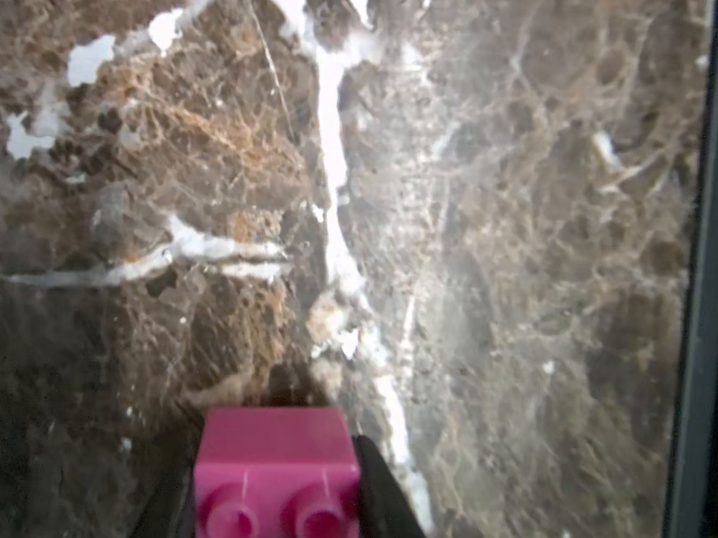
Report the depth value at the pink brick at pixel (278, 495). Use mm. It's 82mm away.
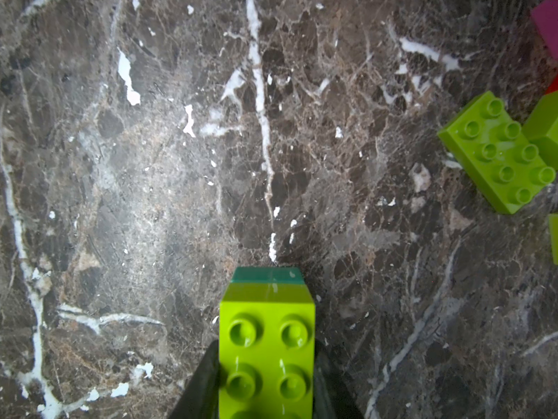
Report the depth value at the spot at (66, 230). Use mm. It's 146mm away.
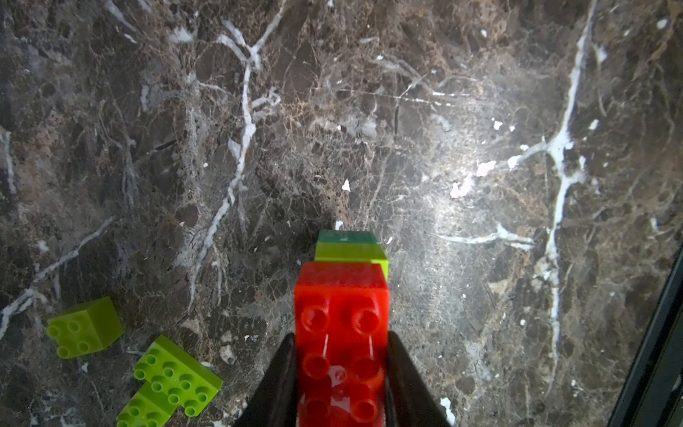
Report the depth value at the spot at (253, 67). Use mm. It's 162mm away.
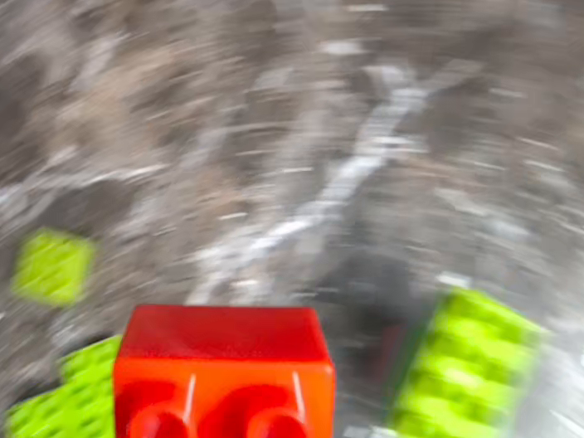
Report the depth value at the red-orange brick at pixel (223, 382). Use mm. It's 81mm away.
